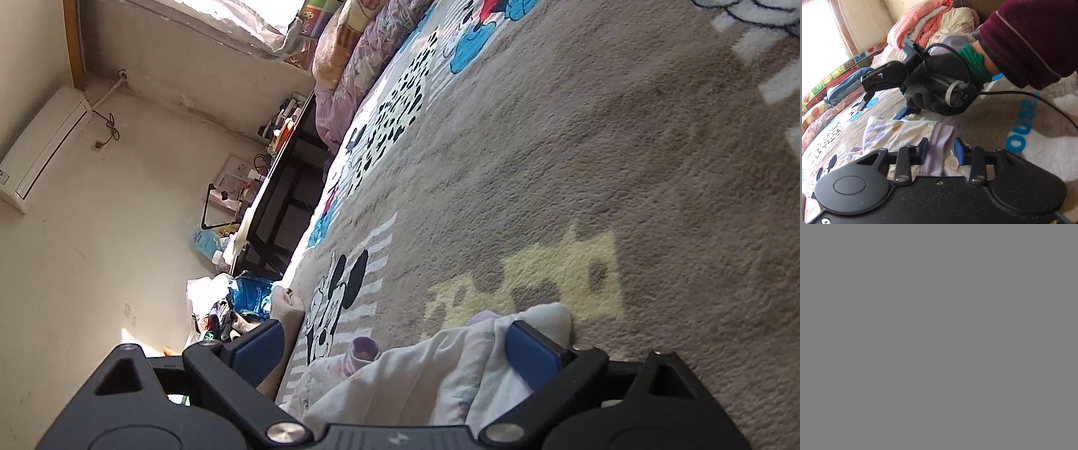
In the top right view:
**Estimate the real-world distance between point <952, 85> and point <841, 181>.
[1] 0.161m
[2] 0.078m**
[1]

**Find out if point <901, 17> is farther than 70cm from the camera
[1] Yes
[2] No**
[1]

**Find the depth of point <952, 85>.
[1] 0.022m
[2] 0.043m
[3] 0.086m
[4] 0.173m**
[4]

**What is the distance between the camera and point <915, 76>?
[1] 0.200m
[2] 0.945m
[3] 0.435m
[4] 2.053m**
[1]

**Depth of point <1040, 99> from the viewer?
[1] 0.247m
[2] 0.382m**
[1]

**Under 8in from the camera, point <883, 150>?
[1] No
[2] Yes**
[2]

